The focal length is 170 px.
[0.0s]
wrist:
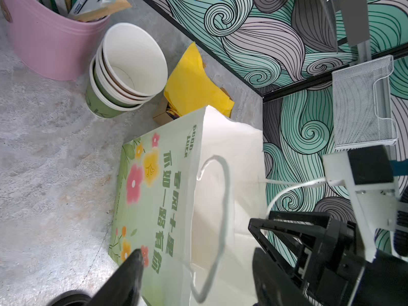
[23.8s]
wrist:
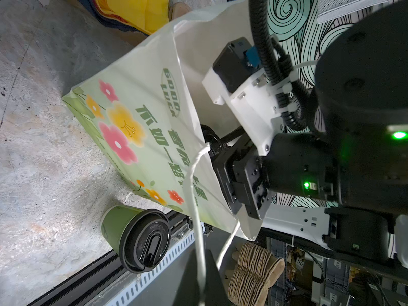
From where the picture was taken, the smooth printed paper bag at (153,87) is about 13.3 centimetres away.
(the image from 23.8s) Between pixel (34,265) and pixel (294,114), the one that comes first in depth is pixel (294,114).
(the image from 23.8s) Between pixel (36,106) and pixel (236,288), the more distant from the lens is pixel (236,288).
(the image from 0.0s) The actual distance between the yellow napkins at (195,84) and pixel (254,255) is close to 45.4 centimetres.
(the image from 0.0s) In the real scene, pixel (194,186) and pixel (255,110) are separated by 73.9 centimetres, point to point.
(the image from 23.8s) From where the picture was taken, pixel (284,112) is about 14.9 centimetres away.
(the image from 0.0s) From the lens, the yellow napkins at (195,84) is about 48.3 centimetres away.
